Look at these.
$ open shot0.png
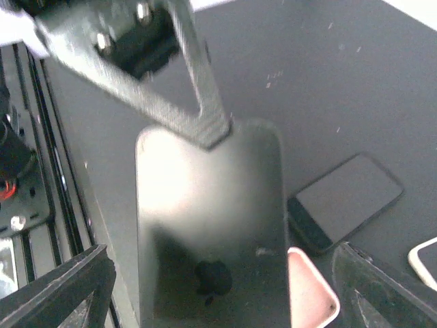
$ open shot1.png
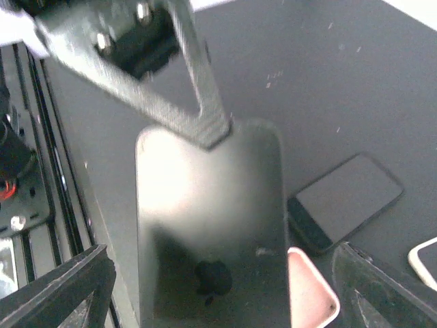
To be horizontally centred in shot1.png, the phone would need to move left.
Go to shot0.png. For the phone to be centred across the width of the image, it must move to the left.
